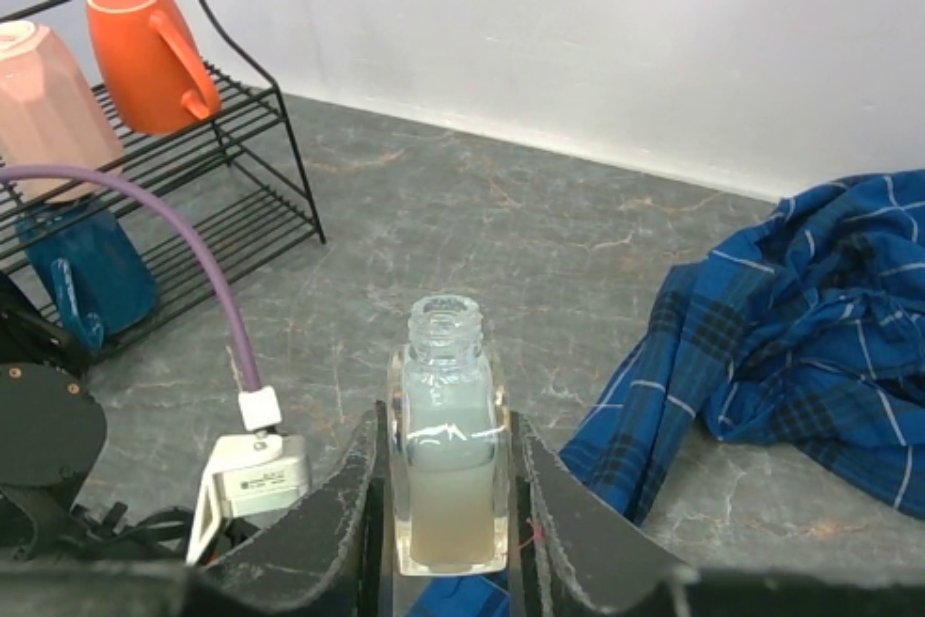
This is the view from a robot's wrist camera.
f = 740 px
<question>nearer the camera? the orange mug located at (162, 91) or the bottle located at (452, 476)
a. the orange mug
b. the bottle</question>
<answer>b. the bottle</answer>
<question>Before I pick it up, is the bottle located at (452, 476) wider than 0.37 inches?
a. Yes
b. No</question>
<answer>a. Yes</answer>
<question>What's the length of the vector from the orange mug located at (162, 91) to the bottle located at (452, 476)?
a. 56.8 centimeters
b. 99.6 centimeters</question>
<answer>a. 56.8 centimeters</answer>
